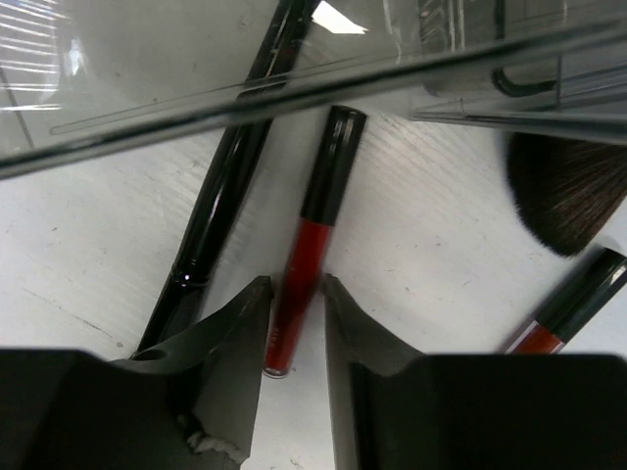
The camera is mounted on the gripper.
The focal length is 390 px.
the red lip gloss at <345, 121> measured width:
11 mm.
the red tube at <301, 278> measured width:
11 mm.
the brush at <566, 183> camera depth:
128 mm.
